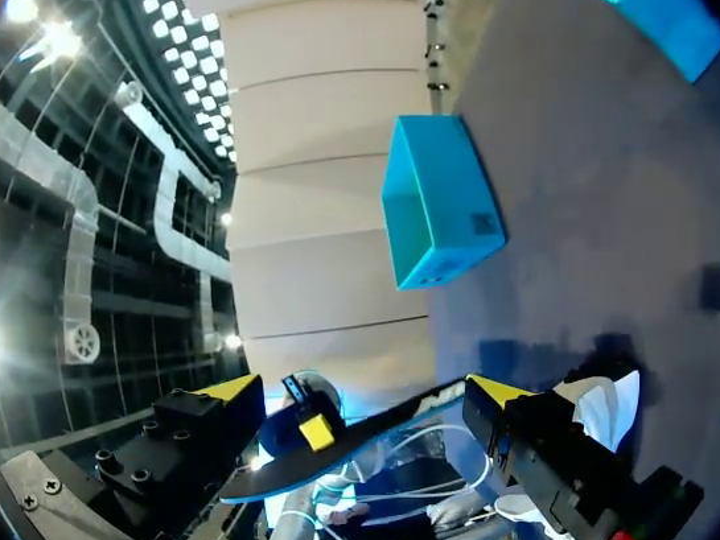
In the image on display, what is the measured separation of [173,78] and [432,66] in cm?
425.4

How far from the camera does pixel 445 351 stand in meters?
0.826

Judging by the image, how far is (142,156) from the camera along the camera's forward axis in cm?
358.5

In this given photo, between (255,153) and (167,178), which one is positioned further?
(167,178)

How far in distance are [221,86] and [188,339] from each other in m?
4.918

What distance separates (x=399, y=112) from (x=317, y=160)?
0.842 metres

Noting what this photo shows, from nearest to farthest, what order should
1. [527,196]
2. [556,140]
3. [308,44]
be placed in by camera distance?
1. [556,140]
2. [527,196]
3. [308,44]

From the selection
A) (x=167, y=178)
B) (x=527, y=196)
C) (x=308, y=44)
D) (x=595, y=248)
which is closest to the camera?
(x=595, y=248)

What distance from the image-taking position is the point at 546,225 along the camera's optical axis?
0.327 metres

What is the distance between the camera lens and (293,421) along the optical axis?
0.304 meters

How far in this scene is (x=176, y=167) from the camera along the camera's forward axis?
4484mm

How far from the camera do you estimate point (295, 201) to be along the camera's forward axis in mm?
2047

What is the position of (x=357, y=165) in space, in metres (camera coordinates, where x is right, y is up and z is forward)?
(-0.024, 0.879, 2.230)

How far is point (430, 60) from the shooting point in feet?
6.416

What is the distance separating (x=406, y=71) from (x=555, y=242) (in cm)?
244.4

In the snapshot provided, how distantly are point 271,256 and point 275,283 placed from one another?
191 millimetres

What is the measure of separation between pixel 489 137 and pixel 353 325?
1.694 meters

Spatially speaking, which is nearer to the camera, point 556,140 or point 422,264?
point 556,140

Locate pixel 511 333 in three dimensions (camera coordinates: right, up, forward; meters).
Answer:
(0.278, -0.115, 0.447)

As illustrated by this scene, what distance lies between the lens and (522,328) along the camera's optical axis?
41.3 centimetres

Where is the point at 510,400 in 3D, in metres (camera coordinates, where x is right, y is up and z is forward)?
(0.051, -0.044, 0.077)

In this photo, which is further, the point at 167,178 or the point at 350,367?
the point at 167,178

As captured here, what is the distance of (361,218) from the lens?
6.519 ft
